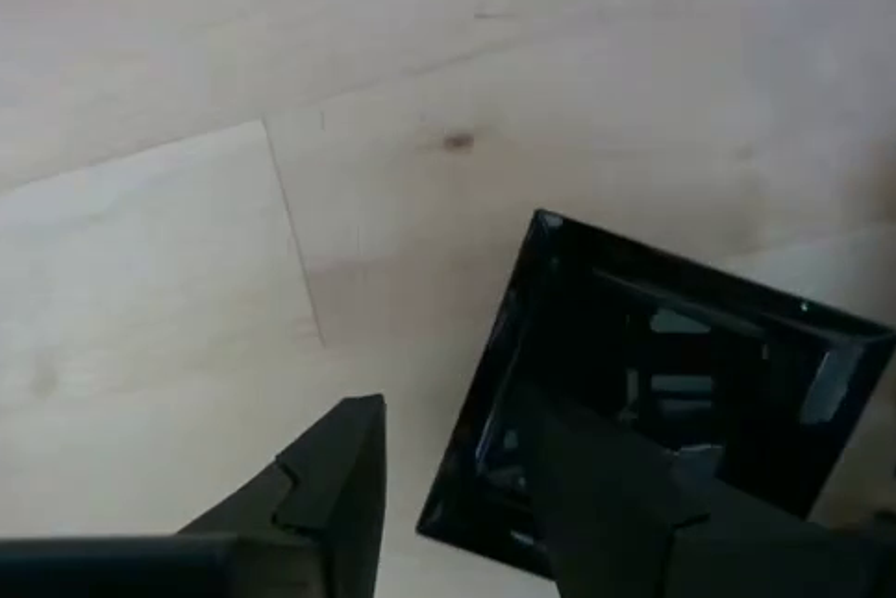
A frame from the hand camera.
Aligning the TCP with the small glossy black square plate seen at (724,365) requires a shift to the right.
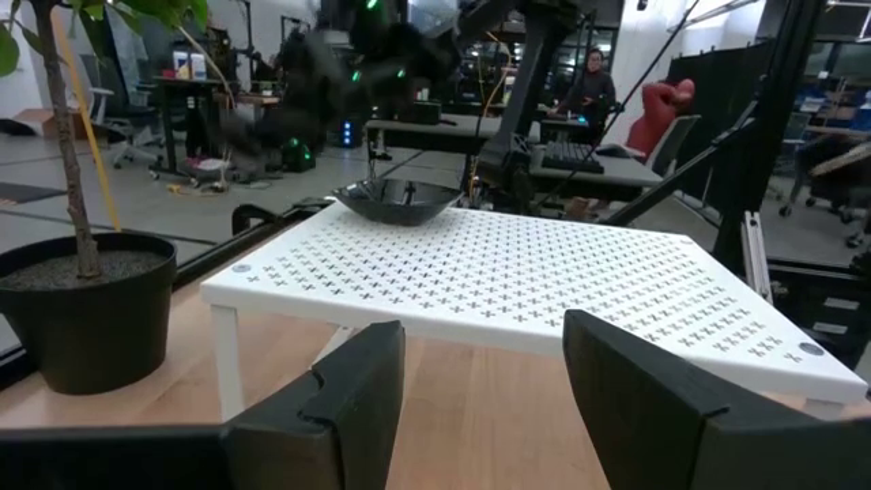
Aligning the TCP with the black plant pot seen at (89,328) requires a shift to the left.
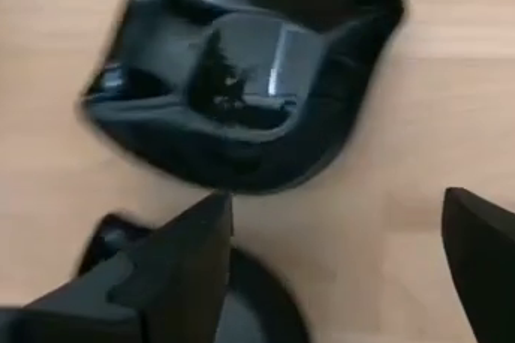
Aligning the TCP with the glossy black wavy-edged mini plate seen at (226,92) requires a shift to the left.
